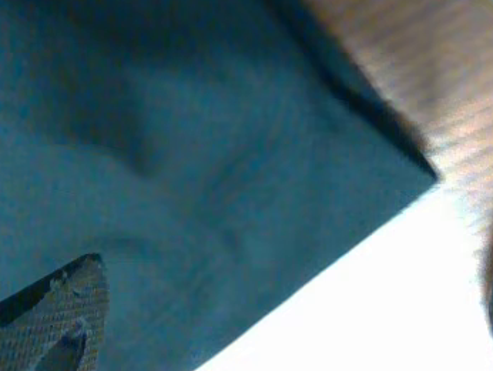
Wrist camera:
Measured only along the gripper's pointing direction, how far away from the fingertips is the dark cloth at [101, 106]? 3 cm.
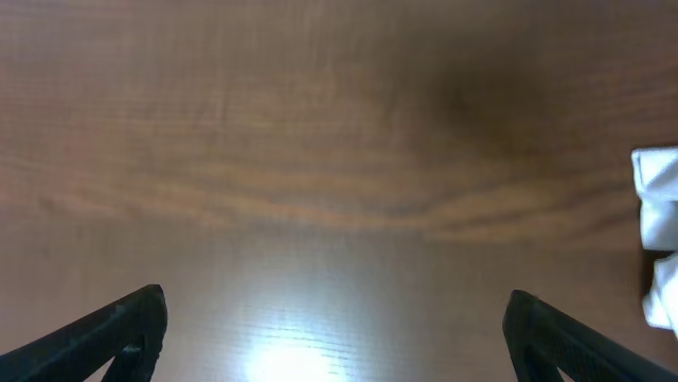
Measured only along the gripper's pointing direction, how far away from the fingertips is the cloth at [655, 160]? 14 cm.
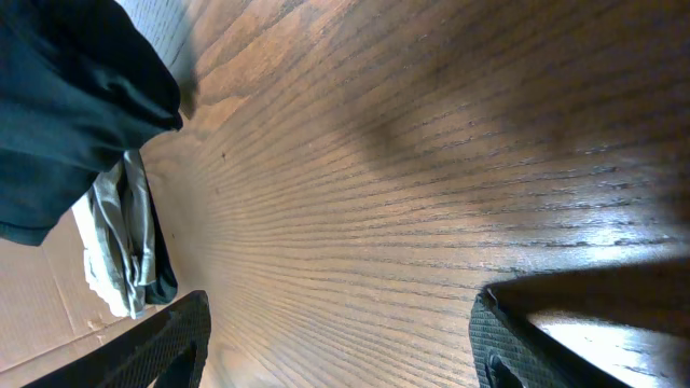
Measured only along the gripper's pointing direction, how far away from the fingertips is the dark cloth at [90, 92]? 11 cm.
